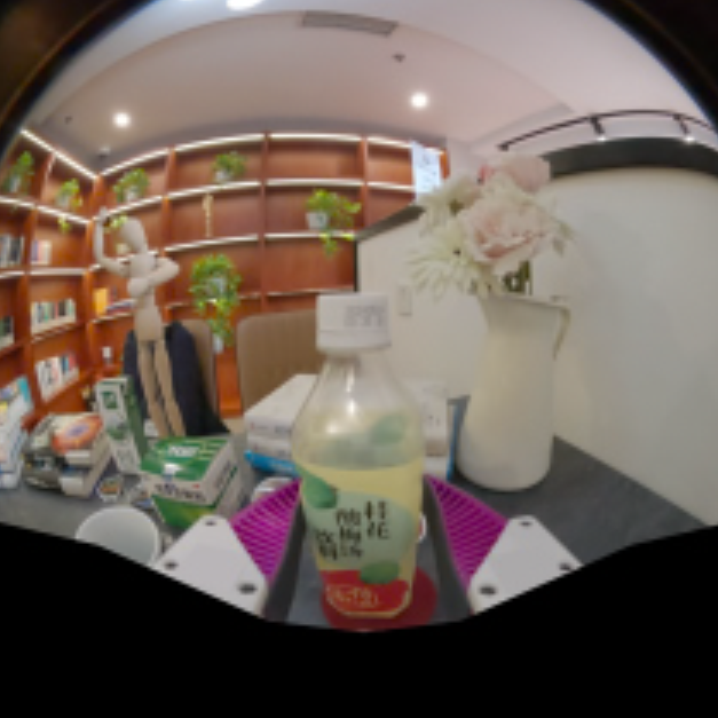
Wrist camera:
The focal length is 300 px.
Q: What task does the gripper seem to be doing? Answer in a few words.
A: Grasping a drink bottle
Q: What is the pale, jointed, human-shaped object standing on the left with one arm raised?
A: It is a wooden artist's mannequin.
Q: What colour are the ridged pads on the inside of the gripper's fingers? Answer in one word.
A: Purple
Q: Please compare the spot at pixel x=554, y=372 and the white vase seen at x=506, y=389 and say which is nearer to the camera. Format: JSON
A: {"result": "white vase seen at x=506, y=389"}
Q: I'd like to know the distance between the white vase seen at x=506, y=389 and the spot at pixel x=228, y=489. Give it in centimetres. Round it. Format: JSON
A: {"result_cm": 30}
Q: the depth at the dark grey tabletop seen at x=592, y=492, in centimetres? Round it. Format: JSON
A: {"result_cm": 23}
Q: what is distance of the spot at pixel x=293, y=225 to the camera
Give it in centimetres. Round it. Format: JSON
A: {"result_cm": 212}
